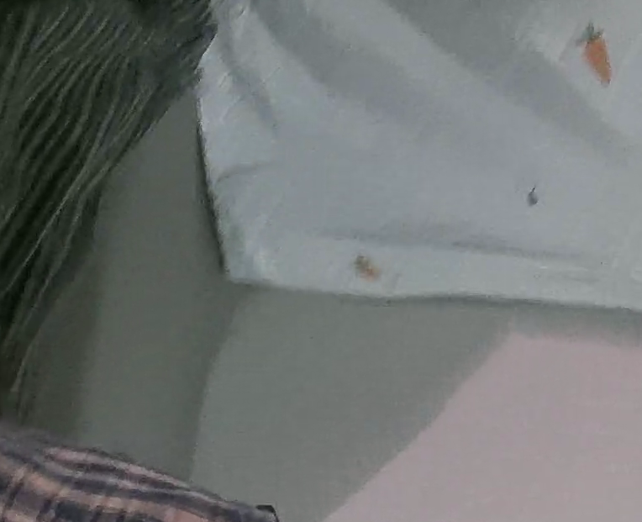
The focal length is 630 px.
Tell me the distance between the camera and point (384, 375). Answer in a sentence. That's 99.1 centimetres.
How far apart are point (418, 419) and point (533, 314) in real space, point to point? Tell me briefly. About 27.1 centimetres, straight-line.
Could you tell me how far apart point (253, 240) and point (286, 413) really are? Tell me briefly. Roughly 27.5 centimetres.
